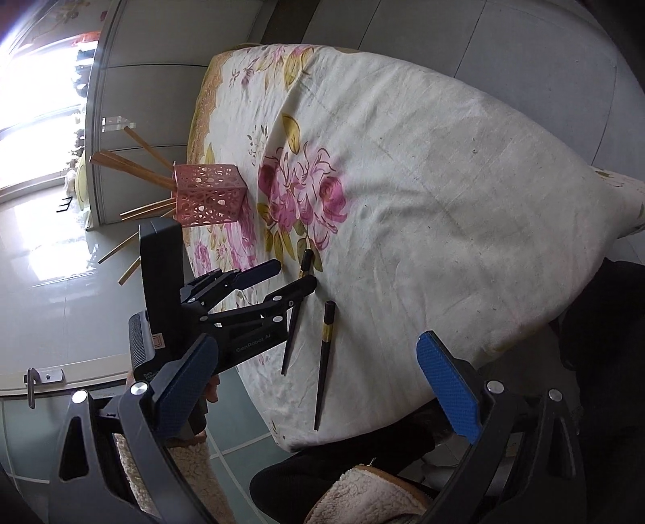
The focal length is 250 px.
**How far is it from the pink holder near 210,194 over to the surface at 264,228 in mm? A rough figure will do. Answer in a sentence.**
A straight line from the pink holder near 210,194 to the surface at 264,228 would be 95 mm long.

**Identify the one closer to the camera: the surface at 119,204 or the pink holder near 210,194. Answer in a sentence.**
Of the surface at 119,204 and the pink holder near 210,194, the shallower in depth is the pink holder near 210,194.

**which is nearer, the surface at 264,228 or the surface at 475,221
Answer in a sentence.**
Of the surface at 264,228 and the surface at 475,221, the one in front from the camera's view is the surface at 475,221.

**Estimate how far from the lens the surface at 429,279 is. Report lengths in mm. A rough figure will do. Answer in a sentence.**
In camera coordinates, the surface at 429,279 has a depth of 138 mm.

